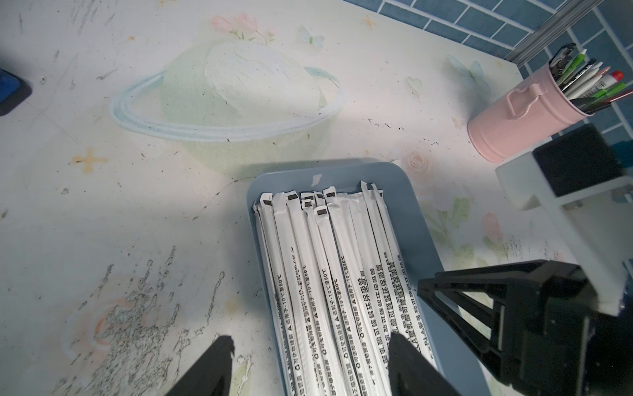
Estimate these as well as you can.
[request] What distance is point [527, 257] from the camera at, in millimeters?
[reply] 346
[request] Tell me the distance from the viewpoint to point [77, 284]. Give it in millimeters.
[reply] 166
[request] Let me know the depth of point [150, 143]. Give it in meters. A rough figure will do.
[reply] 0.21
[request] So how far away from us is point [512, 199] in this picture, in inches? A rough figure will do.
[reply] 5
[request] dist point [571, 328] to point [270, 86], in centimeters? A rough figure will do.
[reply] 32
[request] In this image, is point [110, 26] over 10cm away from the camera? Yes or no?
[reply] yes
